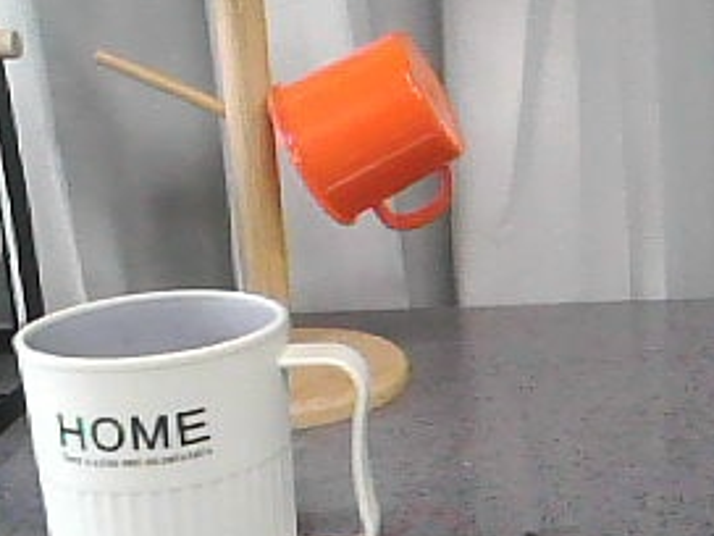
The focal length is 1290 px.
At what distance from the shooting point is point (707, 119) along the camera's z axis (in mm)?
737

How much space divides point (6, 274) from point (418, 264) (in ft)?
0.76

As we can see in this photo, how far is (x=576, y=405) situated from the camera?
23.28 inches

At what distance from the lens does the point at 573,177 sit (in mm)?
746

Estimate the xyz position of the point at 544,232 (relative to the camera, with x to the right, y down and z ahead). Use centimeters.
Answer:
(11.1, -2.1, 75.8)

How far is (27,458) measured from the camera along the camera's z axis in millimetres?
584

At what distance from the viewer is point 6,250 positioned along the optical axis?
68.2cm

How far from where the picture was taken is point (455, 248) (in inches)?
30.41

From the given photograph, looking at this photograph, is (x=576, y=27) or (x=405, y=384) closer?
(x=405, y=384)

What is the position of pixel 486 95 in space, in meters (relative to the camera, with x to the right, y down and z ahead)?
(0.074, -0.099, 0.741)

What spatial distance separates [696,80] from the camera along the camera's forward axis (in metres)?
0.73

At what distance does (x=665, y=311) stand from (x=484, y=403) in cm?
17.5

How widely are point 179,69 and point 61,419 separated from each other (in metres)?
0.41

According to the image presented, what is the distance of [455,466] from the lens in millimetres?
535

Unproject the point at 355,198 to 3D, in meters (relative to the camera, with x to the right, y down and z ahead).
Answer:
(0.000, -0.032, 0.604)

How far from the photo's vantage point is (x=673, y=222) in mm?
757

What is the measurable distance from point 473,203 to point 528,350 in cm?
11.9

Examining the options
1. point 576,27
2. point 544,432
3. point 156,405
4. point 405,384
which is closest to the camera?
point 156,405

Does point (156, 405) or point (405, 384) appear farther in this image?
point (405, 384)

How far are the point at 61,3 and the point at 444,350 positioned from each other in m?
0.30

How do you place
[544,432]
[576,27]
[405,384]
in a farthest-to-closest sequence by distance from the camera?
[576,27] → [405,384] → [544,432]

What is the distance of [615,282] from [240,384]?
1.348ft
